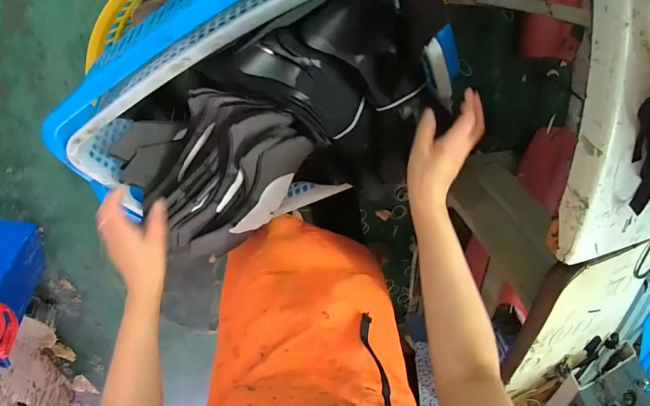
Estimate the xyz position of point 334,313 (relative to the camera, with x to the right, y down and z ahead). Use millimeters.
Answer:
(18, 170, 582)

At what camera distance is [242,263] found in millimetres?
669

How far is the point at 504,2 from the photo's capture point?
2.426ft

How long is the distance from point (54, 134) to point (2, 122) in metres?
0.727

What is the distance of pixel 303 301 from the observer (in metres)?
0.586

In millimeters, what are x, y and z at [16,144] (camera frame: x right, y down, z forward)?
(-901, -180, 862)

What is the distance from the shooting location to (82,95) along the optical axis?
0.387 meters

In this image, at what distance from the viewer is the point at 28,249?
93.9 centimetres

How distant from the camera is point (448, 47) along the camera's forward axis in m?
0.426

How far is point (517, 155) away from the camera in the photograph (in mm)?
1185

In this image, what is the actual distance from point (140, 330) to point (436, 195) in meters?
0.378

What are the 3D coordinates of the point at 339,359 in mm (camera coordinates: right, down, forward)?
(30, 231, 544)

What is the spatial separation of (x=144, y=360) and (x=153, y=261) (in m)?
0.121

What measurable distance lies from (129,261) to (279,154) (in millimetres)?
242

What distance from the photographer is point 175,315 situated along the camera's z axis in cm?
132.2

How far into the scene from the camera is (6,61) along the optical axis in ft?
2.389
